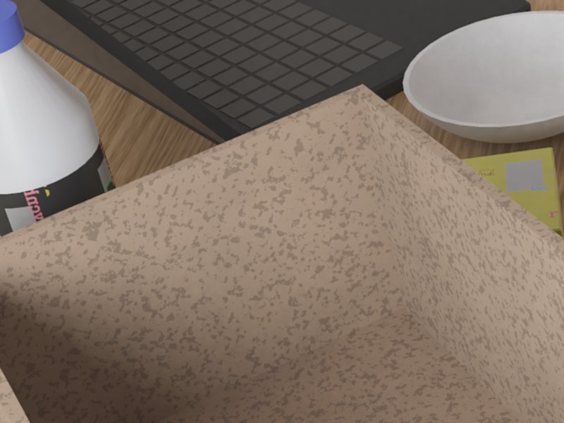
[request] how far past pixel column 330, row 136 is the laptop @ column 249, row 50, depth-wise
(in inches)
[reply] 11.7 inches
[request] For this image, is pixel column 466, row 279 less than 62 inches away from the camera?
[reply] Yes
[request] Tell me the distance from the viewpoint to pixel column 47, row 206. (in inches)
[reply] 27.8 inches
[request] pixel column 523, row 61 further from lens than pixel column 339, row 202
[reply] Yes
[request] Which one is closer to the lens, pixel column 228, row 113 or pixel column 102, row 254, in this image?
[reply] Pixel column 102, row 254
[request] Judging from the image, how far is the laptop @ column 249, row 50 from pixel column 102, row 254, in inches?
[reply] 13.6 inches
